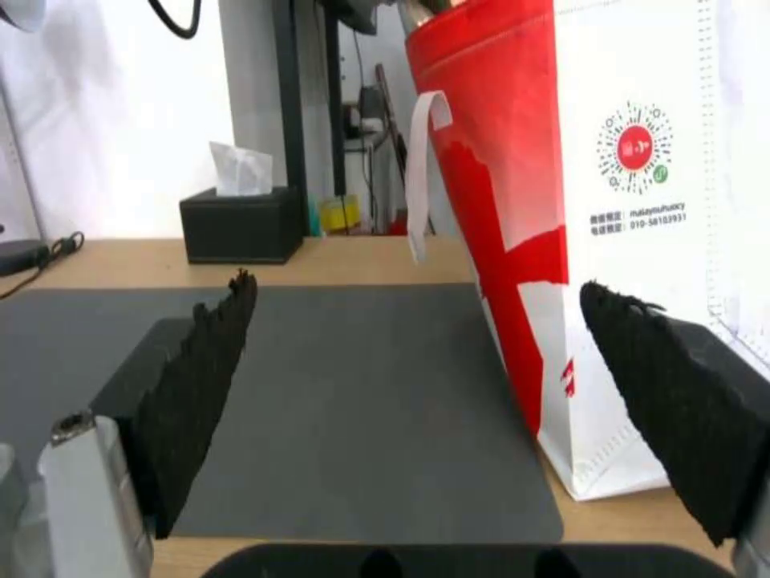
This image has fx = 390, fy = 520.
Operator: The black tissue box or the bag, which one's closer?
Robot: the bag
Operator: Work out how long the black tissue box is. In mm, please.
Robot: around 229 millimetres
